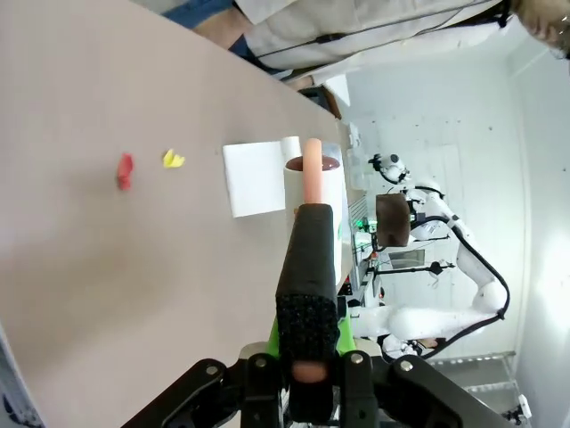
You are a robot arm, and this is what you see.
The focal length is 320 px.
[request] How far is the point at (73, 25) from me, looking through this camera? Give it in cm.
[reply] 20.8 cm
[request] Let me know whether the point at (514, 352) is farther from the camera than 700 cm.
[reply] no
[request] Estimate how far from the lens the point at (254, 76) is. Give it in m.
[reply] 0.558 m
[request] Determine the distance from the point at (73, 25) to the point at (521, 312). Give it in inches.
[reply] 180.4 in
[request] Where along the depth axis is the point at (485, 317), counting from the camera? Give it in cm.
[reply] 92.4 cm
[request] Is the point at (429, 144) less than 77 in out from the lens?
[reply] no
